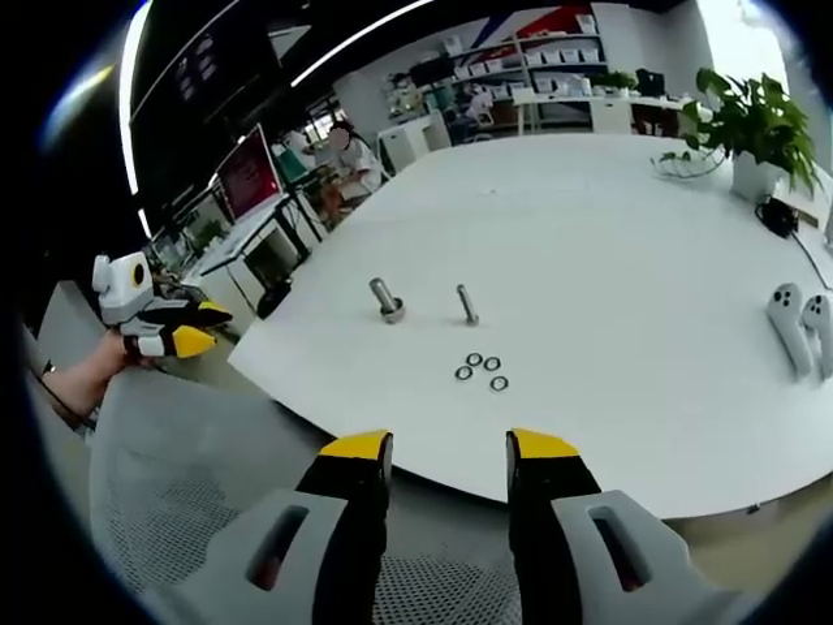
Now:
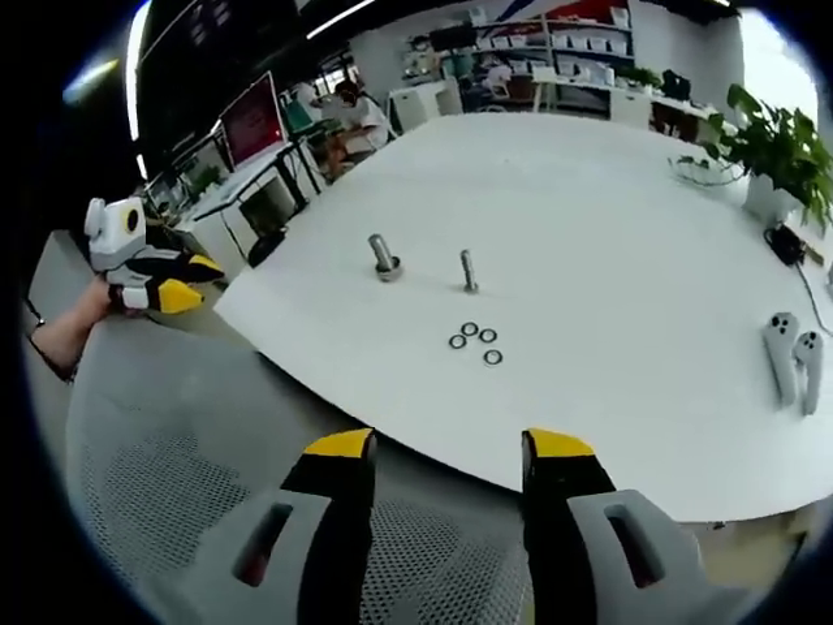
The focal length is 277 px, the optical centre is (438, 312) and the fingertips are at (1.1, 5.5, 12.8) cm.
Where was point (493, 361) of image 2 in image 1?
[499, 387]
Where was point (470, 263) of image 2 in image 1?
[467, 297]
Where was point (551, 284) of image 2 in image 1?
[548, 305]
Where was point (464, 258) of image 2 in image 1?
[460, 292]
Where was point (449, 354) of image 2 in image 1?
[456, 386]
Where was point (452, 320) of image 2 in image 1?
[456, 353]
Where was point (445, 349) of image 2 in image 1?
[452, 382]
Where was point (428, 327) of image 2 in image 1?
[434, 362]
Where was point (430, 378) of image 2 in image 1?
[439, 410]
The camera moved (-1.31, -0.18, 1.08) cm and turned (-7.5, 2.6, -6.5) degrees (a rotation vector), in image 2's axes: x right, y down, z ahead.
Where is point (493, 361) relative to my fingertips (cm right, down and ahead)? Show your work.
In image 1: (499, 387)
Lens distortion: small
Without the rotation = (499, 387) rotated by (7.5, -2.6, 6.5) degrees = (478, 354)
Parallax in x = 478 - 493 = -15 px
Pixels from centre = 478 - 438 = 40 px
Depth = (focal length * move right - pixels from centre * move ahead) / parallax = (277 * (-1.31) - 40 * 1.08) / (-15) = (-362.87 - 43.2) / (-15) = -406.07 / (-15) = 27.1 cm
Right of the camera ~ 5.5 cm
Down from the camera ~ 4.9 cm
From the fingertips = (right, down, depth) - fingertips = (5.5, 4.9, 27.1) - (1.1, 5.5, 12.8) = (4.4, -0.6, 14.3) cm
Would closing now pinch that exact spot? no
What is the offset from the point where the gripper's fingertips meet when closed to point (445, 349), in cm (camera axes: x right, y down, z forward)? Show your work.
In image 1: (452, 382)
Lens distortion: small
Without the rotation = (452, 382) rotated by (7.5, -2.6, 6.5) degrees = (433, 345)
Parallax in x = 433 - 445 = -12 px
Pixels from centre = 433 - 438 = -5 px
Depth = (focal length * move right - pixels from centre * move ahead) / parallax = (277 * (-1.31) - (-5) * 1.08) / (-12) = (-362.87 - (-5.4)) / (-12) = -357.47 / (-12) = 29.8 cm
Right of the camera = (x - centre x) * depth / focal length = (445 - 438) * 29.8 / 277 = 0.8 cm
Down from the camera = (y - centre y) * depth / focal length = (349 - 312) * 29.8 / 277 = 4.0 cm
From the fingertips = (right, down, depth) - fingertips = (0.8, 4.0, 29.8) - (1.1, 5.5, 12.8) = (-0.3, -1.5, 17.0) cm
Would closing now pinch that exact spot? no
